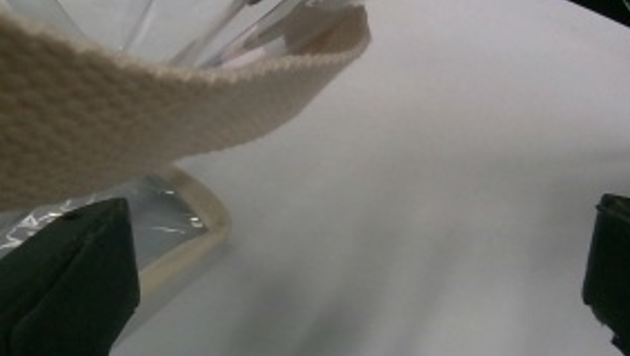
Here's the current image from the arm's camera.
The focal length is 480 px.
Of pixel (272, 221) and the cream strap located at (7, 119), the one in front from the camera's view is the cream strap located at (7, 119).
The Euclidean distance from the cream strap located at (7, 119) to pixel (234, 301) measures 13.8 centimetres.
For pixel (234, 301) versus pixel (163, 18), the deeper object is pixel (163, 18).
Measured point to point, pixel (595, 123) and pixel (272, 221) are 26.6 centimetres apart.
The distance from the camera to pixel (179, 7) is 32.5 centimetres.
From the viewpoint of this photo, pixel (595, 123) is 34.5 centimetres away.
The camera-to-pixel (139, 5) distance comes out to 31.4 centimetres.
